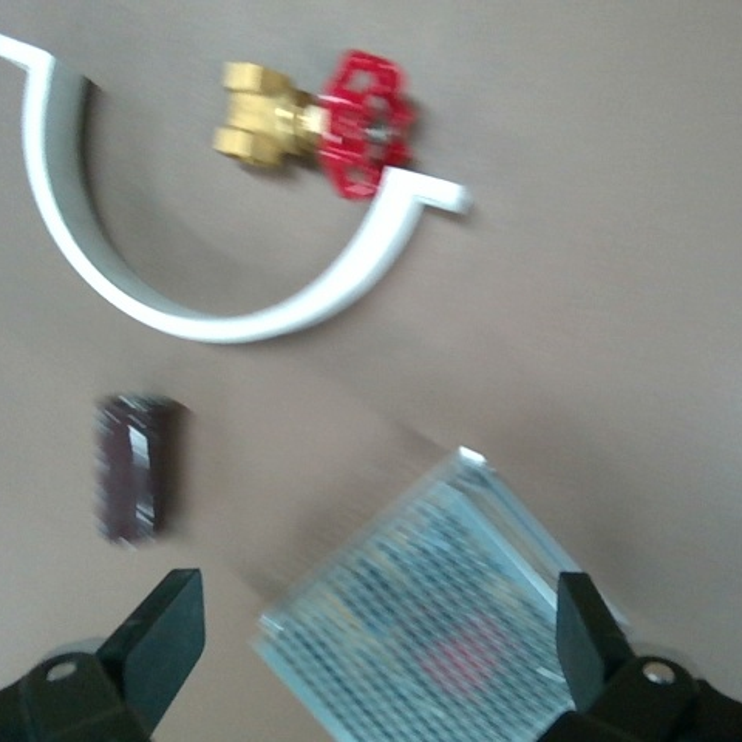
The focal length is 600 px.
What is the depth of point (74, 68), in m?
0.258
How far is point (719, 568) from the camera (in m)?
0.246
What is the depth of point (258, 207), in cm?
25.4
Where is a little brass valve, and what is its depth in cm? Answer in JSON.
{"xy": [356, 124], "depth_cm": 20.6}
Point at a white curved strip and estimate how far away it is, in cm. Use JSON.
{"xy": [53, 88], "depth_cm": 24.2}
